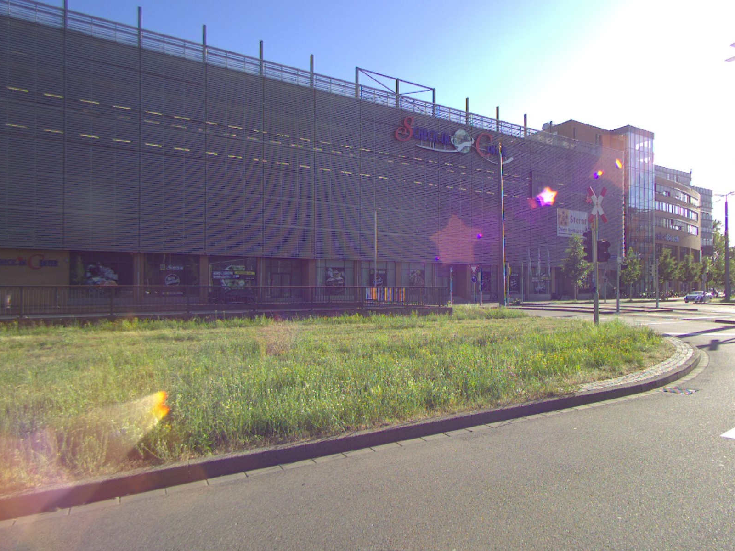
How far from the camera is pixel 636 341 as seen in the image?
10256 mm

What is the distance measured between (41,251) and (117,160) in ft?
30.4

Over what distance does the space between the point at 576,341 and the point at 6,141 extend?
4314 cm

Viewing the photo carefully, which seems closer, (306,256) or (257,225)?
(257,225)

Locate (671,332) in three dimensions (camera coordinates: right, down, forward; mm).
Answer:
(9090, 1638, 13084)

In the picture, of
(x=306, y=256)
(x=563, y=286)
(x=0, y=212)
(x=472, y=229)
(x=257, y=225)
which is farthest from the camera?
(x=563, y=286)

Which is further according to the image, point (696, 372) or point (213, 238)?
point (213, 238)

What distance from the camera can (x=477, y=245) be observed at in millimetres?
58745

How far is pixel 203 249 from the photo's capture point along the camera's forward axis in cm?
4281

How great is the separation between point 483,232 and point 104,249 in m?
42.8

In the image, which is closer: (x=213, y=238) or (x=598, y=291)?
(x=213, y=238)

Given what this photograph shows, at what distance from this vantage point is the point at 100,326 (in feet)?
49.4

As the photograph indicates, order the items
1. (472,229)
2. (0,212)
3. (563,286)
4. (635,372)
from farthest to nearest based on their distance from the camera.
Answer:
(563,286) → (472,229) → (0,212) → (635,372)

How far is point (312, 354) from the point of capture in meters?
8.69

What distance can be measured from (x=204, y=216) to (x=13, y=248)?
1427 centimetres

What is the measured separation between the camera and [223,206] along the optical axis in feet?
143

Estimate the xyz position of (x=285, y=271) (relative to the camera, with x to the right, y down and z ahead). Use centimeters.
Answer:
(-871, -38, 4914)

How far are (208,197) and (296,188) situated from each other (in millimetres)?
8753

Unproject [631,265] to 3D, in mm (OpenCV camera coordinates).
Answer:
(35880, -1385, 59768)

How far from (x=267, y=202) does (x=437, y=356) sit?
4007cm

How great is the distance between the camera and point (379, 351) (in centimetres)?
958

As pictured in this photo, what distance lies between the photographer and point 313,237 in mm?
47848

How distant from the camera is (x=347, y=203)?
50.1 meters
